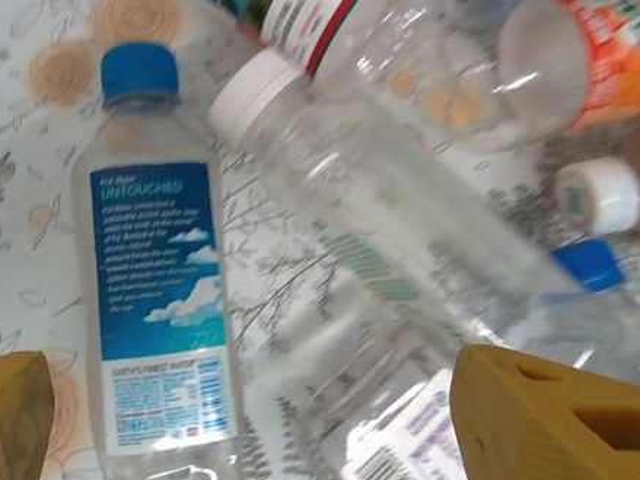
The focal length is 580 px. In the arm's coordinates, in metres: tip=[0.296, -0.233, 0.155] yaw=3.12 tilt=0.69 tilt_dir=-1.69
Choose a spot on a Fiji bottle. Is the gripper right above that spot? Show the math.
Fiji bottle: pixel (164, 378)
Where the gripper would land: (229, 344)
Error right in the picture ≈ -0.020 m
Error up in the picture ≈ -0.010 m
Picture right, in the arm's axes = (cos(yaw), sin(yaw)) = (cos(3.12), sin(3.12)) = (-1.000, 0.022)
Picture up, in the arm's axes = (-sin(yaw), cos(yaw)) = (-0.022, -1.000)
Move = error right × picture right + error up × picture up = -0.020 × (-1.000, 0.022) + (-0.010) × (-0.022, -1.000) = (0.020, 0.010) m
Target = tip + move = (0.296, -0.233) + (0.020, 0.010) = (0.316, -0.223) m
Length of the move = √(0.020² + 0.010²) = 0.022 m
Lined up (within 0.02 m)? 0.022 ≥ 0.02, so no
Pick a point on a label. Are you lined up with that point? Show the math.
Label: pixel (161, 283)
Where the gripper would land: (229, 344)
Error right in the picture ≈ -0.021 m
Error up in the picture ≈ 0.019 m
Picture right, in the arm's axes = (cos(yaw), sin(yaw)) = (cos(3.12), sin(3.12)) = (-1.000, 0.022)
Picture up, in the arm's axes = (-sin(yaw), cos(yaw)) = (-0.022, -1.000)
Move = error right × picture right + error up × picture up = -0.021 × (-1.000, 0.022) + 0.019 × (-0.022, -1.000) = (0.021, -0.019) m
Target = tip + move = (0.296, -0.233) + (0.021, -0.019) = (0.317, -0.252) m
Length of the move = √(0.021² + (-0.019)²) = 0.028 m
Lined up (within 0.02 m)? 0.028 ≥ 0.02, so no
